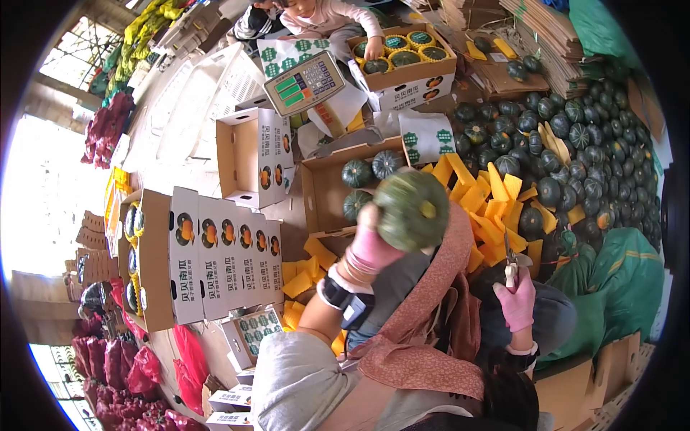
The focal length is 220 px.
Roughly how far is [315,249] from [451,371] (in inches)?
26.31

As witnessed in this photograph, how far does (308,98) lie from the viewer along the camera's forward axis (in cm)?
58.7

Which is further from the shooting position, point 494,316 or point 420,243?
point 494,316

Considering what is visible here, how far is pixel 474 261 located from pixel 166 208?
0.825 m

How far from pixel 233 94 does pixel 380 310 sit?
3.419 feet

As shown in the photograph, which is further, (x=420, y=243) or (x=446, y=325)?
(x=446, y=325)

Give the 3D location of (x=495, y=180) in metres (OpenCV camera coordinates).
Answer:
(0.495, -0.120, 0.571)

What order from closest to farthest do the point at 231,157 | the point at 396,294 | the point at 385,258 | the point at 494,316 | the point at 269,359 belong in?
1. the point at 269,359
2. the point at 385,258
3. the point at 396,294
4. the point at 494,316
5. the point at 231,157

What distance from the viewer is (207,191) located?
111.1 centimetres

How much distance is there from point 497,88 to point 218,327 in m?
1.687

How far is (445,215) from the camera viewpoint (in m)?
0.250

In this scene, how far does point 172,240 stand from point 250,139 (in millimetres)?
550

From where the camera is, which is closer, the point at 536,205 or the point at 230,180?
the point at 536,205

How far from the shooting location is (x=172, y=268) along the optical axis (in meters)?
0.401

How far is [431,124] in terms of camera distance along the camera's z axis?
70.9cm

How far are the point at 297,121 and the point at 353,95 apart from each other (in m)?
0.270

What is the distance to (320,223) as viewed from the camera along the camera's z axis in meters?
0.731

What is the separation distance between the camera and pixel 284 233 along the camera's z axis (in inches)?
35.69

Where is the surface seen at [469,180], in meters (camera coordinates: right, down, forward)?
(0.406, -0.117, 0.600)

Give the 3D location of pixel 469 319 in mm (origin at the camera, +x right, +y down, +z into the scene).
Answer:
(287, 226, 391)

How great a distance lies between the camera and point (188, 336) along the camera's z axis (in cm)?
92.4

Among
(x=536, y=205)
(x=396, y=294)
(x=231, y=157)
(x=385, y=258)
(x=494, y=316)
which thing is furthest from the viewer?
(x=231, y=157)

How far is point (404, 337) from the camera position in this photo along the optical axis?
39.8cm
